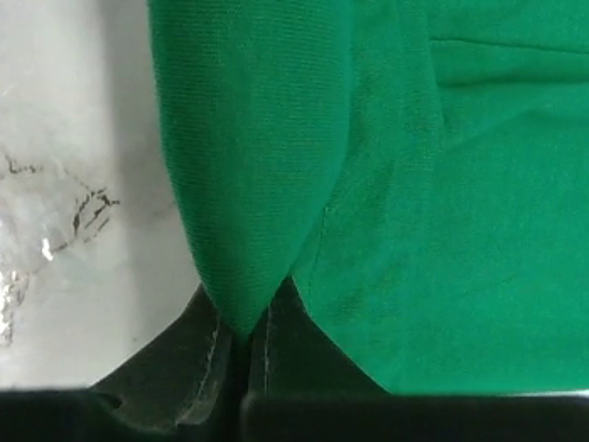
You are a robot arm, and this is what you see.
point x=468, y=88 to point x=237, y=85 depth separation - 0.060 m
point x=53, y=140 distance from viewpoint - 0.158 m
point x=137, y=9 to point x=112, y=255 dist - 0.061 m
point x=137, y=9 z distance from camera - 0.156 m
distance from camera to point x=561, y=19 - 0.173 m
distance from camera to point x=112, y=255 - 0.167 m
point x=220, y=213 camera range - 0.114 m
